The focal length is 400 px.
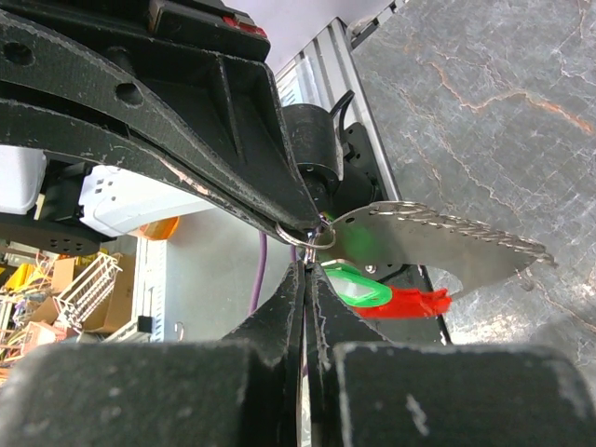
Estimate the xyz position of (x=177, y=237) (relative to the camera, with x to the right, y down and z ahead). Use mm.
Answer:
(-220, 25, 744)

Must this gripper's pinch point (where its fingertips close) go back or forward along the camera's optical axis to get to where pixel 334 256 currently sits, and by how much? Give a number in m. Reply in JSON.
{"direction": "forward", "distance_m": 0.021}

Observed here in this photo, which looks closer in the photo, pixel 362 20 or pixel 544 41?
pixel 544 41

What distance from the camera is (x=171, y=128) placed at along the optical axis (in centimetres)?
14.3

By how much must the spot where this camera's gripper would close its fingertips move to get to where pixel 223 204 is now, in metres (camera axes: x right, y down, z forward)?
(-0.031, -0.025, 0.005)

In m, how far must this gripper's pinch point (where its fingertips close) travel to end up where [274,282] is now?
0.369

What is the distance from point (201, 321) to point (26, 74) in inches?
20.28

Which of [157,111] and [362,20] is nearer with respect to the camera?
[157,111]

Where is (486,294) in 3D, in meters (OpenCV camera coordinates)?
(0.155, 0.058, 0.324)

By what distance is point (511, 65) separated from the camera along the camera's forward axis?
369 mm

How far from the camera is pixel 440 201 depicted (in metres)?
0.380

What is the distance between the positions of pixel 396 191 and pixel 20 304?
315.8cm

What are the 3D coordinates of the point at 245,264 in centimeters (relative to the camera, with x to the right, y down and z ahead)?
(-7.4, 5.7, 57.1)

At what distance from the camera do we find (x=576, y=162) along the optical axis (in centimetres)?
30.5

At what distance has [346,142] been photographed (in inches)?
19.07

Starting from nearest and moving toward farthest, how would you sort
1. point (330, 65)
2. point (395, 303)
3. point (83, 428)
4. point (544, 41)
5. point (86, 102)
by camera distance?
point (83, 428)
point (86, 102)
point (395, 303)
point (544, 41)
point (330, 65)

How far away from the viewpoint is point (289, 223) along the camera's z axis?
0.153m

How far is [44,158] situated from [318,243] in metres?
0.348

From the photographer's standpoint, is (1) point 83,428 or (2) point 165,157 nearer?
(1) point 83,428

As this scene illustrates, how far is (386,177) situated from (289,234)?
300mm

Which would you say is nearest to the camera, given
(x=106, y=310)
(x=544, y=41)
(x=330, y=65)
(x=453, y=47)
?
(x=544, y=41)

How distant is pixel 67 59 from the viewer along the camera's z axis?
0.128 metres

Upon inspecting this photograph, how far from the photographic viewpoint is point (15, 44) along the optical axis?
125 millimetres

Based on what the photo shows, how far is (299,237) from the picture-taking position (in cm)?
15.9

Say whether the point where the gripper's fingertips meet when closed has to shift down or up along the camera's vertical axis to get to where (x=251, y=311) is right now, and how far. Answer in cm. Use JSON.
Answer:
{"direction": "down", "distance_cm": 9.7}

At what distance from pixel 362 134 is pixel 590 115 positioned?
0.739 feet

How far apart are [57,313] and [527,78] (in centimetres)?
286.0
